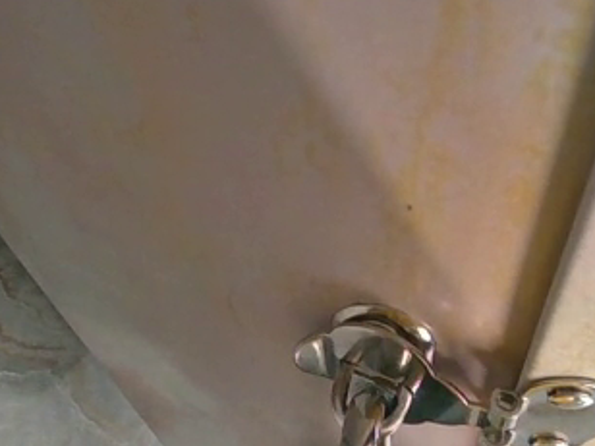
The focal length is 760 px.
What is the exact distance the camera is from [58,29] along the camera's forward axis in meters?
0.074

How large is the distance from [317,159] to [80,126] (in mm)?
30

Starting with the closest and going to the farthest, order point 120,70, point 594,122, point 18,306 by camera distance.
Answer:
point 594,122
point 120,70
point 18,306

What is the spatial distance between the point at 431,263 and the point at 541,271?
11 millimetres

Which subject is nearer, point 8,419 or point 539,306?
point 539,306

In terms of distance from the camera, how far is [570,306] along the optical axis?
0.224 ft

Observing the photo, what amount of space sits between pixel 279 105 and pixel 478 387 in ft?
0.132

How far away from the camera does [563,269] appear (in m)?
0.065

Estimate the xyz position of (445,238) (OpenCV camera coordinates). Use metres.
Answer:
(0.014, 0.001, 0.070)

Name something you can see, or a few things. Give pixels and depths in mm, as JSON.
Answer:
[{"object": "pink book", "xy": [296, 76], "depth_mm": 63}, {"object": "small silver clasp", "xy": [383, 352], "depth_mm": 82}]

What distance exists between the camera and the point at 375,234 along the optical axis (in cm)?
7.4

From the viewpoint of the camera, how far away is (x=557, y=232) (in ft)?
0.205

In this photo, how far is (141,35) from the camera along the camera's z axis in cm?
6.9

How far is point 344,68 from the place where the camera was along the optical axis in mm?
60

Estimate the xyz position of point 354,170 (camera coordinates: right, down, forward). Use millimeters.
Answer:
(5, -5, 69)

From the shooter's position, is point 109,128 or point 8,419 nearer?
point 109,128

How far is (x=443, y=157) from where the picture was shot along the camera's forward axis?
2.46 inches

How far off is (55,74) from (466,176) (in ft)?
0.143
